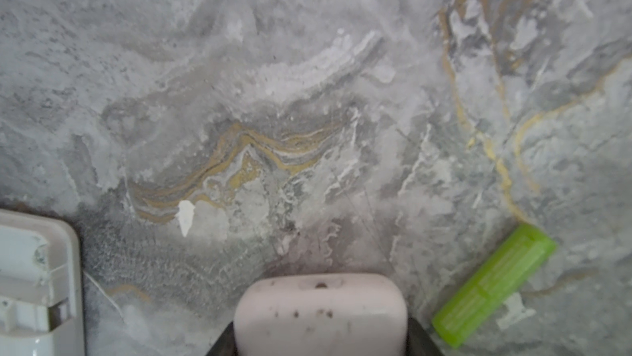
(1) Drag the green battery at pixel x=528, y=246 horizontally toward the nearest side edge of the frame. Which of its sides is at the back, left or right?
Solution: left
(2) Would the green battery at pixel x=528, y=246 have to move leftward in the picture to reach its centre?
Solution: yes
